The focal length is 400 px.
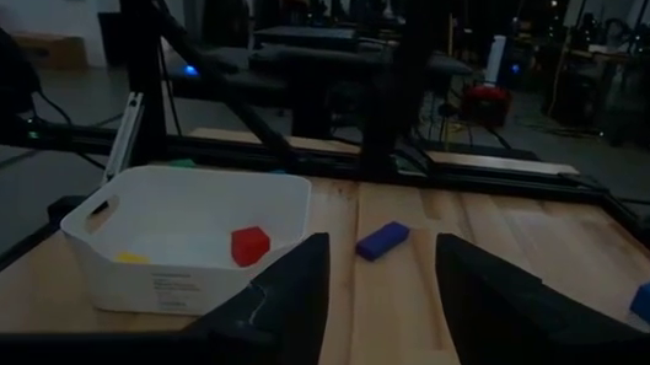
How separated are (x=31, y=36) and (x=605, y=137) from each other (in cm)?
596.7

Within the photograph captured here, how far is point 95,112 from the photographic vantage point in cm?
335.4

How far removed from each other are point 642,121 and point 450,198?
439.5 cm

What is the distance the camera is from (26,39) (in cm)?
417.3

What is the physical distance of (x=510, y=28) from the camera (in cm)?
446.6

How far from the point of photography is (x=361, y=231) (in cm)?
49.3

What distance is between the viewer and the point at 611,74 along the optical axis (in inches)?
154.78

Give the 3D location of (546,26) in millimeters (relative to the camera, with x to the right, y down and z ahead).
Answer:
(2528, -1784, 4374)

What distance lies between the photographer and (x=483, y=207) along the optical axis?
1.897ft

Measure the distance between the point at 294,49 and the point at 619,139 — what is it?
4.173 m

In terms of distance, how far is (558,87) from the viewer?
167.56 inches

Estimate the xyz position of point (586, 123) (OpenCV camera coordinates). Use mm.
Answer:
(2798, -631, 4071)

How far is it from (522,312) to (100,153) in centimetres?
71.5

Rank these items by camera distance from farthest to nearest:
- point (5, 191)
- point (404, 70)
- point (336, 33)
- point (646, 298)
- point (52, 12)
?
point (52, 12)
point (5, 191)
point (336, 33)
point (404, 70)
point (646, 298)

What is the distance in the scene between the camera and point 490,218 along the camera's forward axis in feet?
1.796

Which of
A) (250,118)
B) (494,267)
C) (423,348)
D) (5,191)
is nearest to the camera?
(494,267)

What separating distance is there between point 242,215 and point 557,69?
16.098 feet

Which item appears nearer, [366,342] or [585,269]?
[366,342]

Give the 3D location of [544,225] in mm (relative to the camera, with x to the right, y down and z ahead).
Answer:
(308, 60, 538)

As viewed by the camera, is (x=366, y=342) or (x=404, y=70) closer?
(x=366, y=342)

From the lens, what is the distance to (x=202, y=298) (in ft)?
1.077

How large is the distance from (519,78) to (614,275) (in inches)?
189.93

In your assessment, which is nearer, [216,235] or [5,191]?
[216,235]
